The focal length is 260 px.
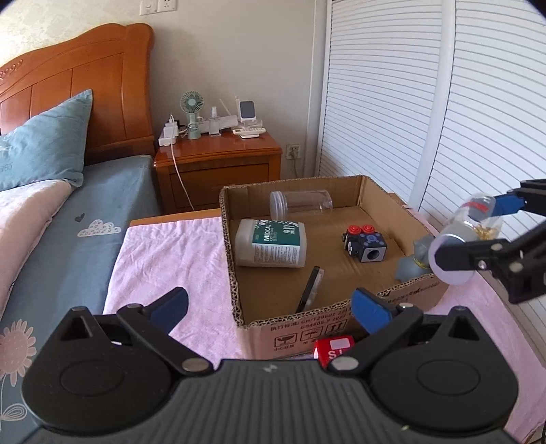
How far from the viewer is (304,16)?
92.3 centimetres

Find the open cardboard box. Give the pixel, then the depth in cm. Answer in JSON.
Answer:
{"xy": [307, 321], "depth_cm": 19.7}

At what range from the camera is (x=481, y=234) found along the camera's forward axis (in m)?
0.13

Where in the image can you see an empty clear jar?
[300,204]

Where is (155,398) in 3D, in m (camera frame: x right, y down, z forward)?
(-0.026, 0.038, 0.044)

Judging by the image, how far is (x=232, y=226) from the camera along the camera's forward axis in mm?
392

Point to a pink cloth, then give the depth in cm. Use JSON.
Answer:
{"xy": [171, 266], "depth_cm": 33.6}

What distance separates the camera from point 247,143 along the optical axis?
93.5cm

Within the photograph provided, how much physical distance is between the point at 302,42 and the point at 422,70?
725 mm

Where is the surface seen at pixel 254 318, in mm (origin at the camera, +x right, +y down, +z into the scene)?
(-17, 95, 260)

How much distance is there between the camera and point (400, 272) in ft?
0.92

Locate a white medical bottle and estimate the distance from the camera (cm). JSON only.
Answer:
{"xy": [271, 243], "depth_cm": 28.8}

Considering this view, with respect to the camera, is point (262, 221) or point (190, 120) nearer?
point (262, 221)

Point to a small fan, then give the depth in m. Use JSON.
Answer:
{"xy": [192, 113], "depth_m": 0.944}

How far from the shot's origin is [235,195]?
1.261ft

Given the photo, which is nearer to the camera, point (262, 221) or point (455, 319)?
point (455, 319)

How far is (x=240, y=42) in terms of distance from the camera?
0.95 m

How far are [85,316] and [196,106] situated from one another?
1042 millimetres

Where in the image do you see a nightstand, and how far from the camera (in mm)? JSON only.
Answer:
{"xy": [218, 161], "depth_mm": 875}

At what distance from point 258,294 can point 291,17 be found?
1274 millimetres

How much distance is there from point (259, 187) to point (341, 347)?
26.3cm

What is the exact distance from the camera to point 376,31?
2.139 feet

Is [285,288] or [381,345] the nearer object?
[381,345]
